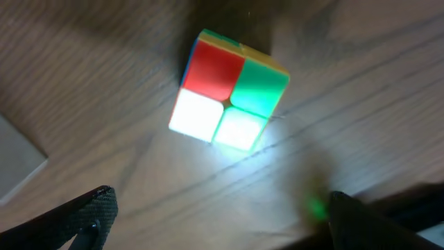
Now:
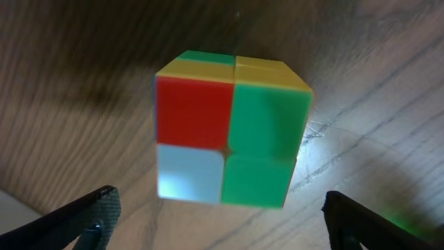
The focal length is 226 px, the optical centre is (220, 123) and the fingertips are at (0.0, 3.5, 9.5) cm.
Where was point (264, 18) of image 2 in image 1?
[266, 21]
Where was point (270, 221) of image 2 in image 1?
[229, 178]
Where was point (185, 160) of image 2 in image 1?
[197, 104]
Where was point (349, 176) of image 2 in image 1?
[295, 153]
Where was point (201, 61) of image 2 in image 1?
[219, 39]
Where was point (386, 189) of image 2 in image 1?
[315, 168]
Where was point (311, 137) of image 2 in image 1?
[276, 117]
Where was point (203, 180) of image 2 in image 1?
[204, 122]
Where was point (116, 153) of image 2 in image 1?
[119, 98]
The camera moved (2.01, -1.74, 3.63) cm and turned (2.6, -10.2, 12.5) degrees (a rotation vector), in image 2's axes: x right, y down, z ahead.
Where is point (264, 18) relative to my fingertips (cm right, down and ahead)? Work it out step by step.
Same point in image 1: (266, 21)
Lens distortion: small
Without the rotation = (266, 21) rotated by (-2.6, 10.2, -12.5) degrees = (285, 17)
Shift in x = 285 - 264 = 21 px
Pixels from centre = 285 - 220 = 65 px
Depth = (focal length * move right - pixels from centre * move ahead) / shift = (226 * 2.01 - 65 * 3.63) / 21 = (454.26 - 235.95) / 21 = 218.31 / 21 = 10.4 cm
Right of the camera = (x - centre x) * depth / focal length = (264 - 220) * 10.4 / 226 = 2.0 cm
Down from the camera = (y - centre y) * depth / focal length = (18 - 123) * 10.4 / 226 = -4.8 cm
Offset = (right, down, depth) - fingertips = (2.0, -4.8, 10.4) - (0.0, 3.5, 9.5) = (2.0, -8.3, 0.9) cm
If I closed now, would that point be between the fingertips? no
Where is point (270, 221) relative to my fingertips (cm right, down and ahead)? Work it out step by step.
Same point in image 1: (229, 178)
Lens distortion: small
Without the rotation = (229, 178) rotated by (-2.6, 10.2, -12.5) degrees = (284, 183)
Shift in y = 183 - 221 = -38 px
Pixels from centre = 183 - 123 = 60 px
Depth = (focal length * move down - pixels from centre * move ahead) / shift = (226 * (-1.74) - 60 * 3.63) / (-38) = (-393.24 - 217.8) / (-38) = -611.04 / (-38) = 16.1 cm
Right of the camera = (x - centre x) * depth / focal length = (270 - 220) * 16.1 / 226 = 3.6 cm
Down from the camera = (y - centre y) * depth / focal length = (221 - 123) * 16.1 / 226 = 7.0 cm
Offset = (right, down, depth) - fingertips = (3.6, 7.0, 16.1) - (0.0, 3.5, 9.5) = (3.6, 3.5, 6.6) cm
If I closed now, would that point be between the fingertips? no
